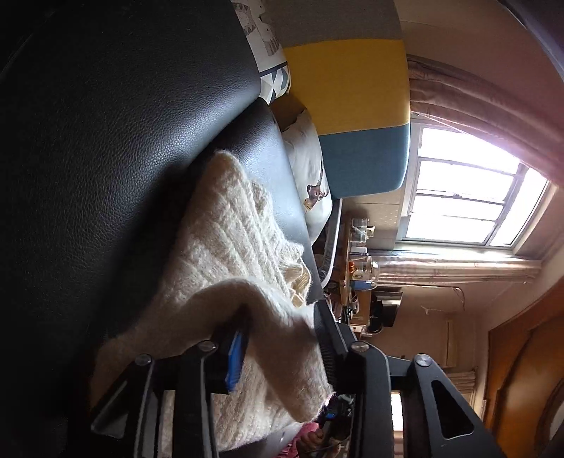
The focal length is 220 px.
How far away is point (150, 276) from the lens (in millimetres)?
118

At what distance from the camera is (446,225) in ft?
4.626

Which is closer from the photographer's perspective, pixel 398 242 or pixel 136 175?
pixel 136 175

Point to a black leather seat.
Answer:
(106,141)

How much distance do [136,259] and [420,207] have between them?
1719mm

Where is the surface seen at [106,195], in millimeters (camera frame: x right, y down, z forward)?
(-93, -27, 86)

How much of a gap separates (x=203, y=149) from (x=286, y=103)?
2.167 feet

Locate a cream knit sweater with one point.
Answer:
[226,254]

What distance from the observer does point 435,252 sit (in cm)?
154.0

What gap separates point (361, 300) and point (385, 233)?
958 mm

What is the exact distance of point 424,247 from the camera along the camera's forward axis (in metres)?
1.619

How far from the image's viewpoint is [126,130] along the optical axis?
8.8 cm

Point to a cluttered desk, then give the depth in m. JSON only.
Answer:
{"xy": [360, 275], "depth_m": 1.680}

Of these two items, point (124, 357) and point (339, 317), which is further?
point (339, 317)

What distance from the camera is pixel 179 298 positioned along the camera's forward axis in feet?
0.370

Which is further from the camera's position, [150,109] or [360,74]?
[360,74]

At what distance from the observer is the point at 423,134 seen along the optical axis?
3.055ft

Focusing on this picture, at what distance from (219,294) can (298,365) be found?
53 mm

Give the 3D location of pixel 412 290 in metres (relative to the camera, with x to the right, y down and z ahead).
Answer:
(1.543, 0.518, 2.193)

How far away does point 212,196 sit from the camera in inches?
5.41
